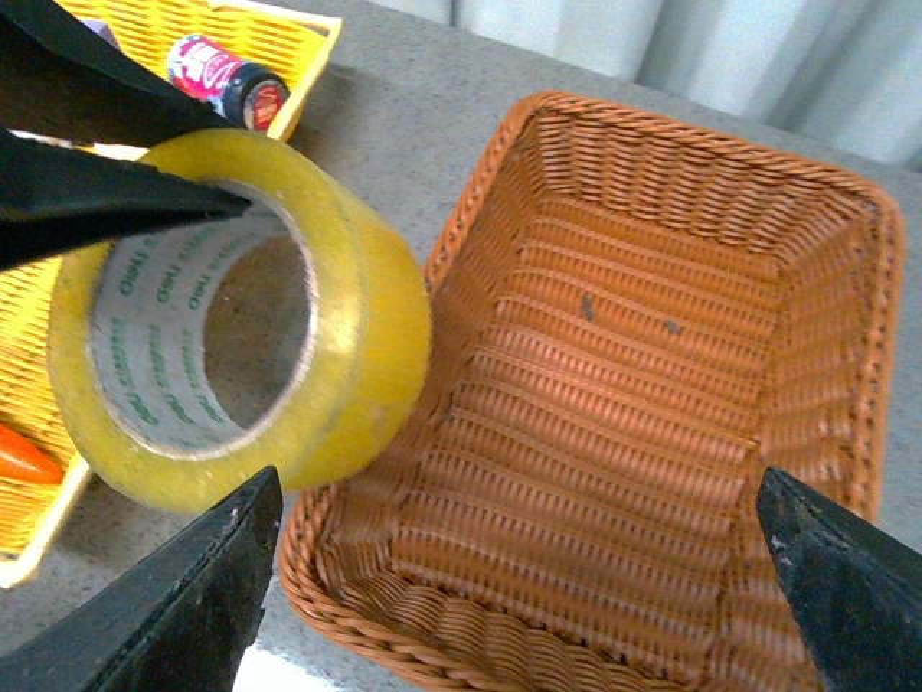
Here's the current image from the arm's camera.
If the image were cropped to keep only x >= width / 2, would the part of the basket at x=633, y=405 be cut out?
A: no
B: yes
A
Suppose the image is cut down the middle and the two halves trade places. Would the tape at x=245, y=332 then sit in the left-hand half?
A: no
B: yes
A
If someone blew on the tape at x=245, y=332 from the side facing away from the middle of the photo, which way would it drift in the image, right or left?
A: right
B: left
A
